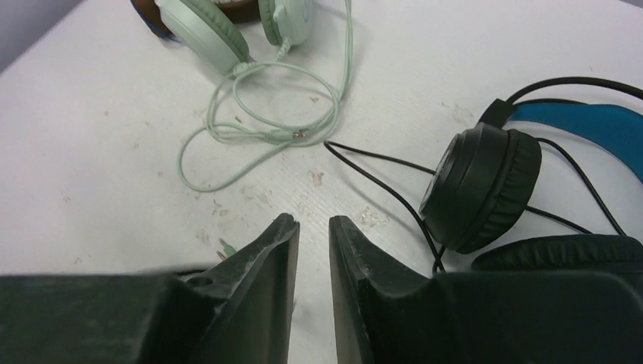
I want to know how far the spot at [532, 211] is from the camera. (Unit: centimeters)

29.0

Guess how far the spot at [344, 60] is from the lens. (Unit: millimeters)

389

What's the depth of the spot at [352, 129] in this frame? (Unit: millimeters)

355

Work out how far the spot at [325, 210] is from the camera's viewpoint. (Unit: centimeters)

32.9

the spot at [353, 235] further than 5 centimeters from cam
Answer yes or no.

yes

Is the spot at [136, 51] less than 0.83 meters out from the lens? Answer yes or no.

yes

